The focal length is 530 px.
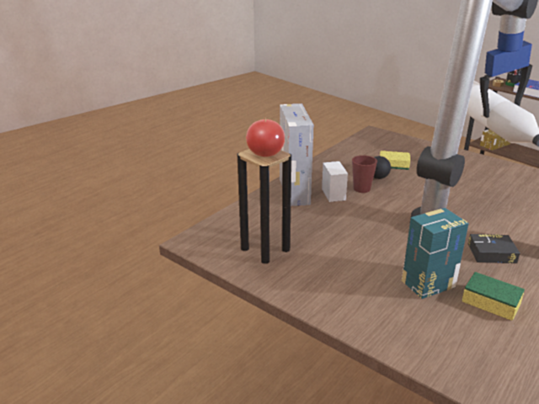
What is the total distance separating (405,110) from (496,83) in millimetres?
2047

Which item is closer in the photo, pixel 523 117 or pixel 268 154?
pixel 268 154

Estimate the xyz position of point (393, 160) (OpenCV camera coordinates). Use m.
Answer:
(0.368, -0.124, 1.567)

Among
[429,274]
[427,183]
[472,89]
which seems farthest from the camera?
[472,89]

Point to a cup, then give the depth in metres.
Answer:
[363, 172], 1.412 metres

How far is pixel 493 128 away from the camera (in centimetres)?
142.2

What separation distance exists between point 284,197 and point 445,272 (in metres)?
0.361

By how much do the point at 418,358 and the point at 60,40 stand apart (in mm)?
4034

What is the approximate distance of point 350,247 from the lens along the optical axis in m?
1.222

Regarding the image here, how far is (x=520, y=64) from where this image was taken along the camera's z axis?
4.411ft

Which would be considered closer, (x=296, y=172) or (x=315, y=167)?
(x=296, y=172)

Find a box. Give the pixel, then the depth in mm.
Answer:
(434, 252), 1007 mm

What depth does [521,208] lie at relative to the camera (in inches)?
54.03

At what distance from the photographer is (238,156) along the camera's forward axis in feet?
3.595

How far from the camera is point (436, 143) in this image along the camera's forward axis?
1.175m

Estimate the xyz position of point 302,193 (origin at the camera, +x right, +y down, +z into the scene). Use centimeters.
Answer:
(8.6, -2.3, 137.3)

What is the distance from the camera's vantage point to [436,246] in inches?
39.47

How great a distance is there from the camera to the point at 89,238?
2.785m

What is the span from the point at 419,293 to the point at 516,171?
2.344ft
